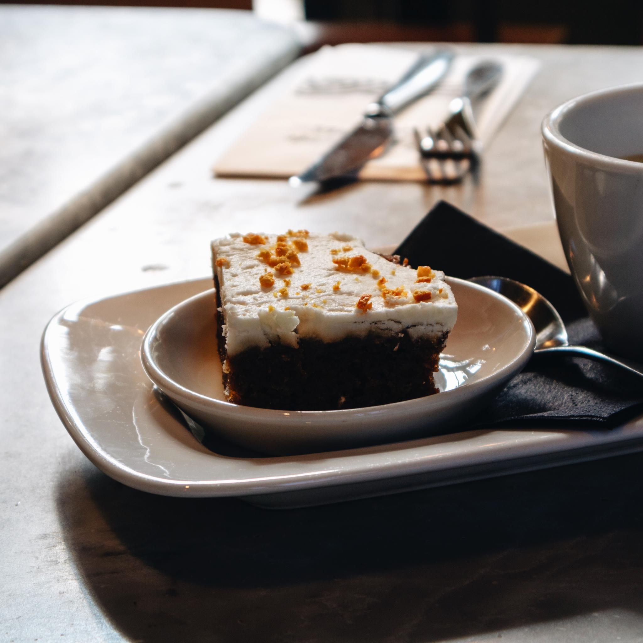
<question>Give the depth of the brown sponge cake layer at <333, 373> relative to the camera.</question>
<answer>Depth: 35.8 cm.</answer>
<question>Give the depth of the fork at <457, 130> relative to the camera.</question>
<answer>Depth: 68.4 cm.</answer>
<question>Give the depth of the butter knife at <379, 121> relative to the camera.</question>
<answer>Depth: 70.7 cm.</answer>
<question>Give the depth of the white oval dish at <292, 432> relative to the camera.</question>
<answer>Depth: 34.0 cm.</answer>
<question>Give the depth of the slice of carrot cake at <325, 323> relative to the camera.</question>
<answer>Depth: 35.1 cm.</answer>
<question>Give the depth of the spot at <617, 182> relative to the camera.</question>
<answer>Depth: 36.8 cm.</answer>
